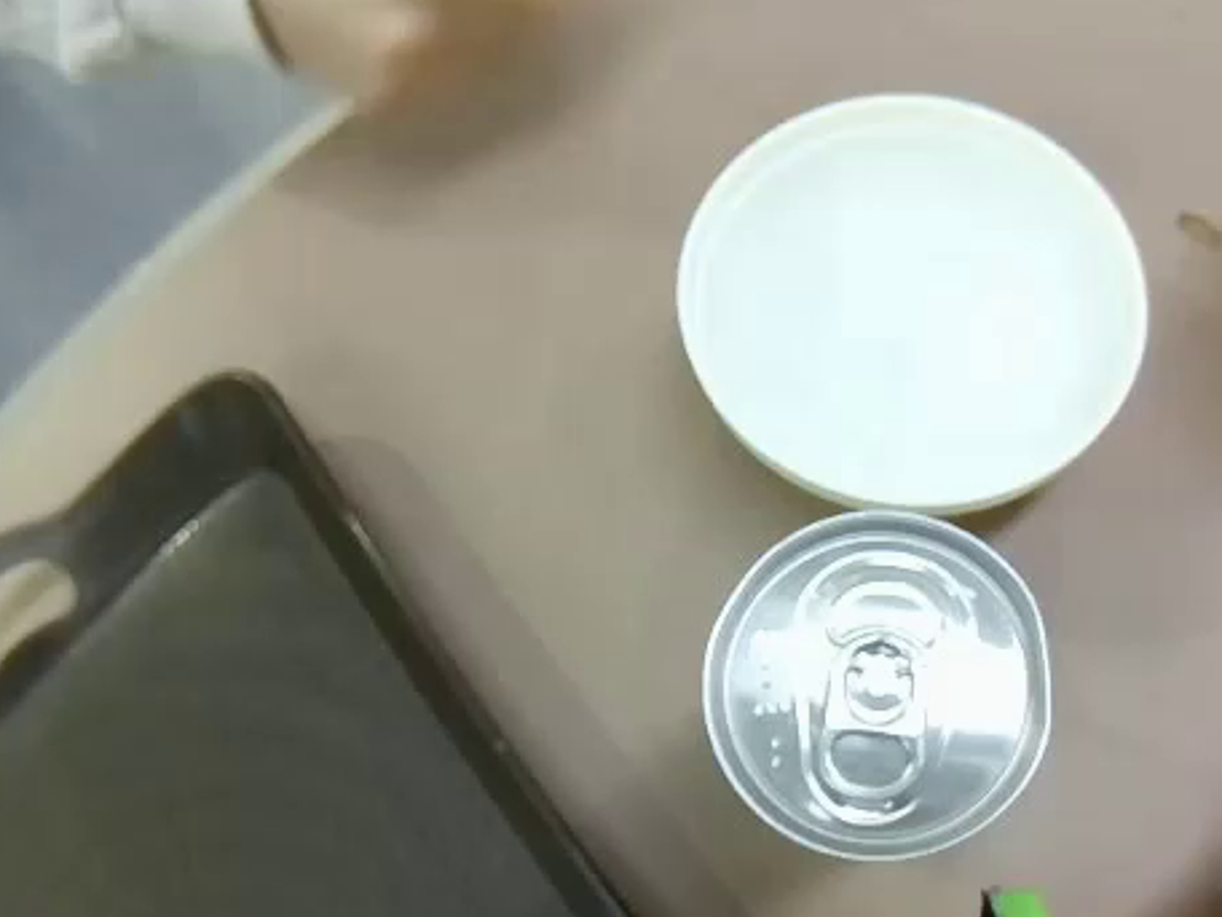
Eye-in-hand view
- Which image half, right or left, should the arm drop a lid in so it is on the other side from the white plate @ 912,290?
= left
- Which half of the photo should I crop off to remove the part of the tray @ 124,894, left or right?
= left
